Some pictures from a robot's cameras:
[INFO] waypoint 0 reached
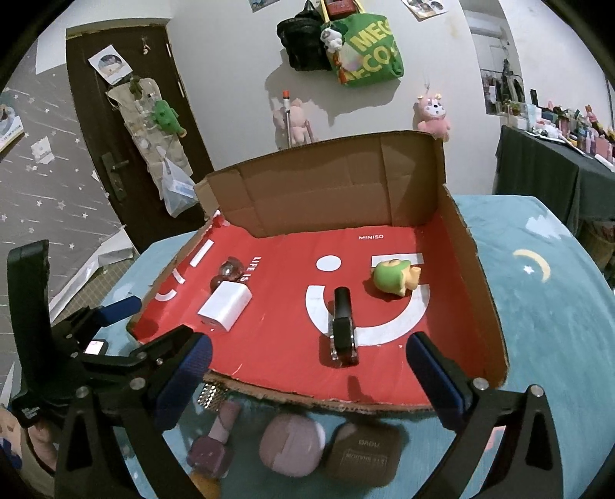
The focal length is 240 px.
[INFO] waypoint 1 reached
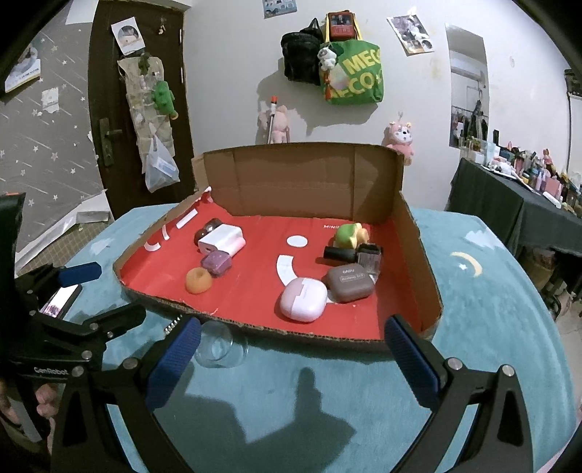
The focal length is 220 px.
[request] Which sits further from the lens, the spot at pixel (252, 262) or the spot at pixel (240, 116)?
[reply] The spot at pixel (240, 116)
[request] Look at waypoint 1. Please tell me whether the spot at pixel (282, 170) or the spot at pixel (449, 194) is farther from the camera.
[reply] The spot at pixel (449, 194)
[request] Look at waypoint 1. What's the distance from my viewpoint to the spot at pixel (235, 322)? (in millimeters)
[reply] About 176 mm
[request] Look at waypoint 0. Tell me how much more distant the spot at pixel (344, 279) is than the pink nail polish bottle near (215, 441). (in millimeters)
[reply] About 132 mm
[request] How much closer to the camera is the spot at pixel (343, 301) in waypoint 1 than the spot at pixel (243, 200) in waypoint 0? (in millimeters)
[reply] 134 mm
